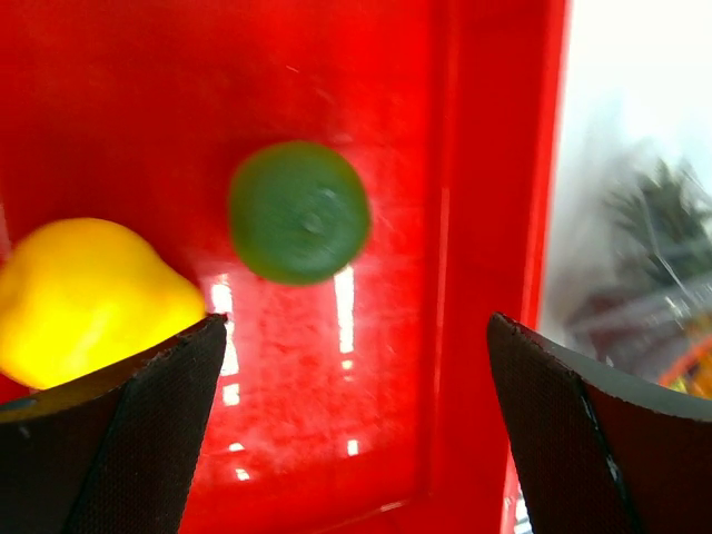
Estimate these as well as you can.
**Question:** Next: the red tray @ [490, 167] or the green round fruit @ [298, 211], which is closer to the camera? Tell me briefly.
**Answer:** Closer: the green round fruit

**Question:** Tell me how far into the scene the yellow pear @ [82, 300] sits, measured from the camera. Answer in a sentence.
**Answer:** That's 17.6 centimeters.

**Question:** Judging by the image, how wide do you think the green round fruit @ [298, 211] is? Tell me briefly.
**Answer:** About 7.0 centimeters, judging by the image.

